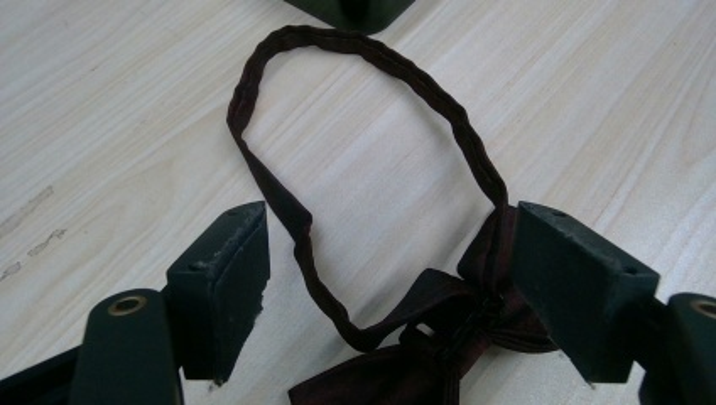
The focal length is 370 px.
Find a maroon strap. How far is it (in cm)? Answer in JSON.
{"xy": [475, 313], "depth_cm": 11.1}
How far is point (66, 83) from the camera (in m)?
0.210
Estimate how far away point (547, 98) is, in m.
0.173
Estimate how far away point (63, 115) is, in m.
0.201
